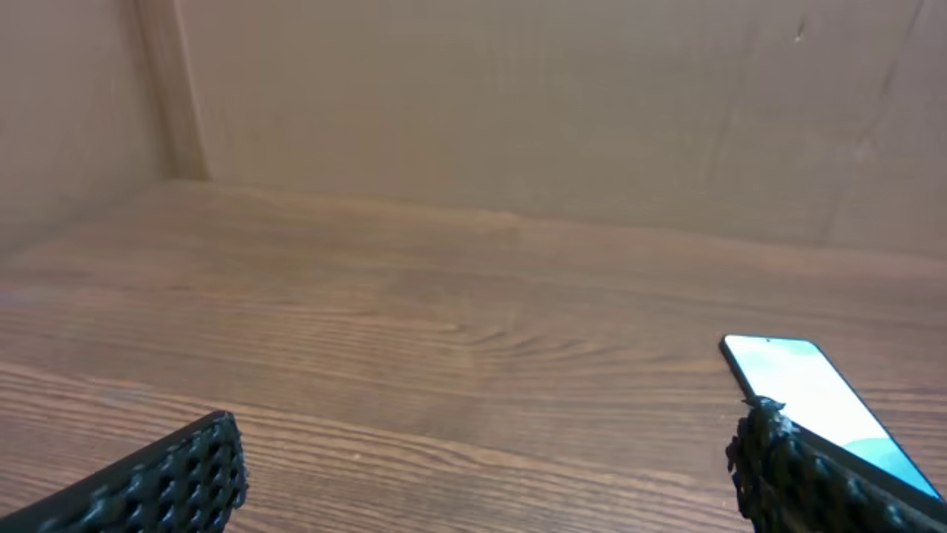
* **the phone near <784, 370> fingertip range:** 0.358 meters.
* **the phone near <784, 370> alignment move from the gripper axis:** 0.235 meters to the right; 0.157 meters down.
